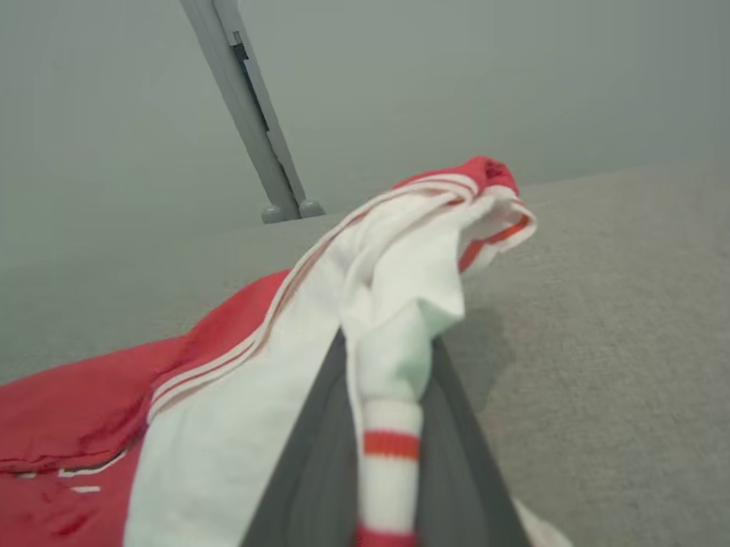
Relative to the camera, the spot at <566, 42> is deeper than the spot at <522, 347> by 26.4 cm.
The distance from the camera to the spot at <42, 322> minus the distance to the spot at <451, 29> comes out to -14.8 cm.
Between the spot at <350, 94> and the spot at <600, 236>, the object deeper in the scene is the spot at <350, 94>.
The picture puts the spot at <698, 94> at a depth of 45.3 cm.
